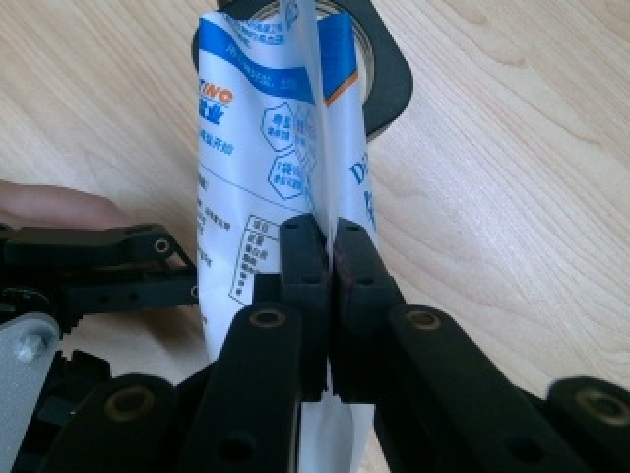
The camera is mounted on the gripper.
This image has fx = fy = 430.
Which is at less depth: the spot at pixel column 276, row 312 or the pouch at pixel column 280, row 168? The spot at pixel column 276, row 312
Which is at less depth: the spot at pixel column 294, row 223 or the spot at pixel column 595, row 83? The spot at pixel column 294, row 223
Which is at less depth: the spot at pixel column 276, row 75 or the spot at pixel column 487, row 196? The spot at pixel column 276, row 75
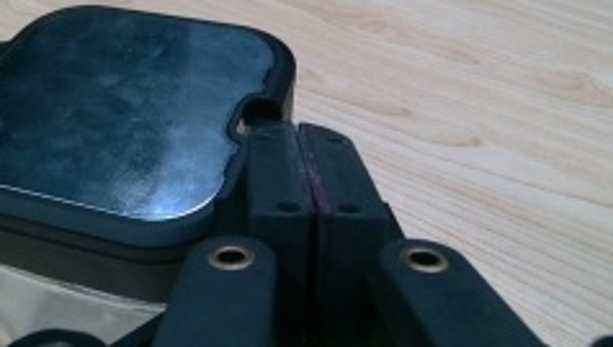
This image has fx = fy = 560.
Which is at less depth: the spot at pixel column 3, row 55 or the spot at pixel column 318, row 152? The spot at pixel column 318, row 152
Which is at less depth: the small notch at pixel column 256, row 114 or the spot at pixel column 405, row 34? The small notch at pixel column 256, row 114
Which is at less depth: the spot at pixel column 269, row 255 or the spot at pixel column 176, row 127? The spot at pixel column 269, row 255
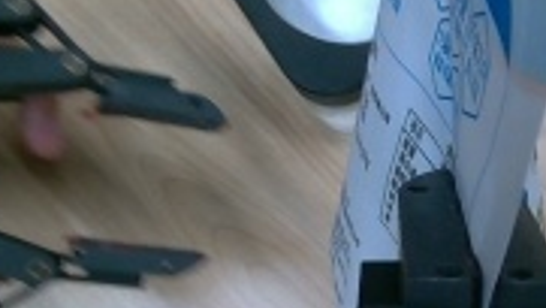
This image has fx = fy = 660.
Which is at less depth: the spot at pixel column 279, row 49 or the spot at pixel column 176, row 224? The spot at pixel column 279, row 49
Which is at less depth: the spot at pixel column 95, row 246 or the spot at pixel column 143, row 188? The spot at pixel column 95, row 246
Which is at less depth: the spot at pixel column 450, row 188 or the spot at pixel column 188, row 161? The spot at pixel column 450, row 188
